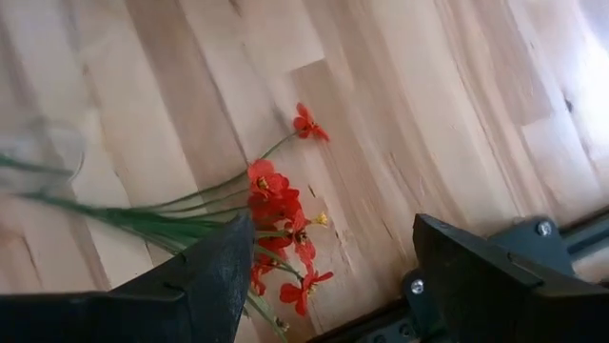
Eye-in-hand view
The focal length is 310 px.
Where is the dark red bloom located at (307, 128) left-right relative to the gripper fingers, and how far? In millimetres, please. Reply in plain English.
Maybe 13 millimetres left.

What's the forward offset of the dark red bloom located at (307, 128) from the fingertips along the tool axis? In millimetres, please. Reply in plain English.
148 millimetres more.

